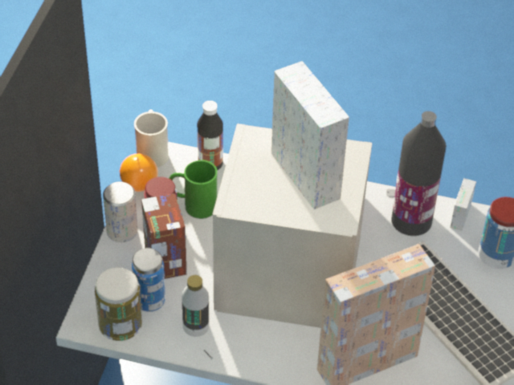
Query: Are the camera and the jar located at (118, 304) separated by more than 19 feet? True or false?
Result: false
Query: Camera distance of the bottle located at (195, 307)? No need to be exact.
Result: ~8 feet
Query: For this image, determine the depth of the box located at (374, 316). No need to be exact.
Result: ~8 feet
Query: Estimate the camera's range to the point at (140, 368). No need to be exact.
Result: ~11 feet
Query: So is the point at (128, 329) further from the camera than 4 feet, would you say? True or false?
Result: true
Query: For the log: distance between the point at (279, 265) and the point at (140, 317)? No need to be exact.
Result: ~1 foot
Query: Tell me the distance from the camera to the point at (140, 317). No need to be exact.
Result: ~8 feet
